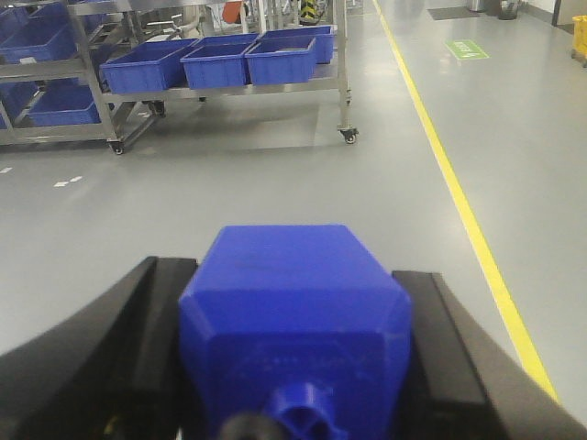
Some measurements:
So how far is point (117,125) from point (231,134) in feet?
2.3ft

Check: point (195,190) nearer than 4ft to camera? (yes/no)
No

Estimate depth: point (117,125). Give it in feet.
9.0ft

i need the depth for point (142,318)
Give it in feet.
0.3ft

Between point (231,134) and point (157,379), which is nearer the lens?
Point (157,379)

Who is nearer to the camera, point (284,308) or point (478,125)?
Point (284,308)

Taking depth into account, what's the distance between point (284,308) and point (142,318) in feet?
0.1ft

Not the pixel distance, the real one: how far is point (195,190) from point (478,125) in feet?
5.5ft

